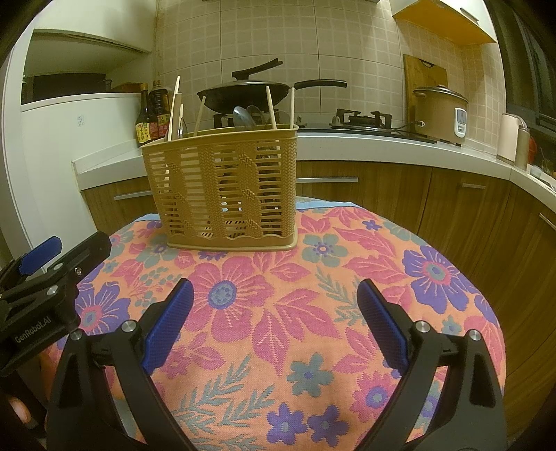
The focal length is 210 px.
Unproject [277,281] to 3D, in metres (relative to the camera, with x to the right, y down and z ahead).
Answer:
(0.000, 0.059, 0.221)

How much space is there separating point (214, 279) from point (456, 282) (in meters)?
0.292

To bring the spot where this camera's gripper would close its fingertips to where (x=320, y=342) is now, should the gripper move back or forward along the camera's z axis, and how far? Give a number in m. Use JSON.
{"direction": "forward", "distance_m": 0.027}

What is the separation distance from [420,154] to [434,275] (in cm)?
33.6

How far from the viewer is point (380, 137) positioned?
1.423ft

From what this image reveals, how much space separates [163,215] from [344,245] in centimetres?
24.4

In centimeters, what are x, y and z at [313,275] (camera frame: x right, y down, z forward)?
(3.9, 5.4, 22.6)

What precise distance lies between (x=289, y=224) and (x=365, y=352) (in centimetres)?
16.4

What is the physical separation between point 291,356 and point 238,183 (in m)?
0.176

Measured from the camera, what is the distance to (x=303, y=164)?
429mm

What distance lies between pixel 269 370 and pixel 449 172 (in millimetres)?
620

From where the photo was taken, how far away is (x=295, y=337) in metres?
0.162

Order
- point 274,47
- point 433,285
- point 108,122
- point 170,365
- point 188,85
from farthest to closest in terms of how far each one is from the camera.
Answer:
point 188,85
point 274,47
point 108,122
point 433,285
point 170,365

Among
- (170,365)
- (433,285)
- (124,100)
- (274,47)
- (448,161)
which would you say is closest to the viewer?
(170,365)

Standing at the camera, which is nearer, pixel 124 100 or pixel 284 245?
pixel 284 245

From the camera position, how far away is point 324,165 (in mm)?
430

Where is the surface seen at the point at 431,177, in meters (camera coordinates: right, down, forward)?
(0.407, -0.127, 0.446)

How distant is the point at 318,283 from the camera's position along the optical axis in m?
0.215

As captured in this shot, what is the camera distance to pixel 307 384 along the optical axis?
12.4 centimetres

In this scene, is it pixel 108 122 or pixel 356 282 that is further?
pixel 108 122

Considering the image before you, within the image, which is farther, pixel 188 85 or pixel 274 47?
pixel 188 85

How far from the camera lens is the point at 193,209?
243mm

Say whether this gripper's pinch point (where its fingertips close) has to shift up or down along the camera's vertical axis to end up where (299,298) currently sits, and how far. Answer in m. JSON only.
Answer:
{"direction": "down", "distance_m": 0.035}

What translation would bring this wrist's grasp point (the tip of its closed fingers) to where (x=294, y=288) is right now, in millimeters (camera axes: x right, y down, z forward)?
(17, 28, 82)

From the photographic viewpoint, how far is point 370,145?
15.71 inches

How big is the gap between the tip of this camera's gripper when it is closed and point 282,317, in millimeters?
70

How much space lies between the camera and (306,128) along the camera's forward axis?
0.482 m
